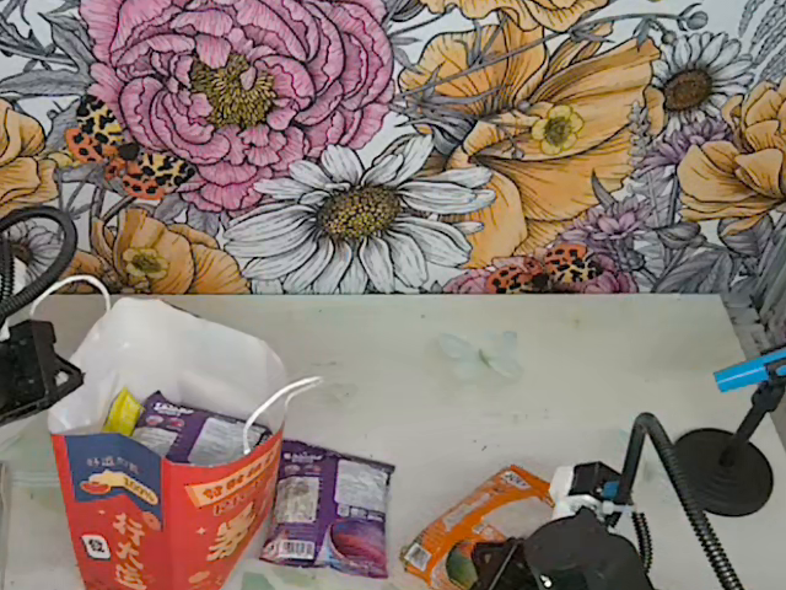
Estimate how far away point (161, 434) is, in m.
0.919
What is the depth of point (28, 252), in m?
1.222
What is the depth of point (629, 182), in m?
1.140
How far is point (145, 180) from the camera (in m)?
1.133
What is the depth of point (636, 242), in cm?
121.4
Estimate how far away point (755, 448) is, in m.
1.075
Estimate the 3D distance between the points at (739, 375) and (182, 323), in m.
0.550
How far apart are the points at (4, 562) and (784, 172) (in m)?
1.014
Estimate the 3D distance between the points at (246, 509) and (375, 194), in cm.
48.9
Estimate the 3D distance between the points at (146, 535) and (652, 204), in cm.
76.0
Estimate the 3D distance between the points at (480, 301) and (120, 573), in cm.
63.9
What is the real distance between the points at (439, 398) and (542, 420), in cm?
12.7
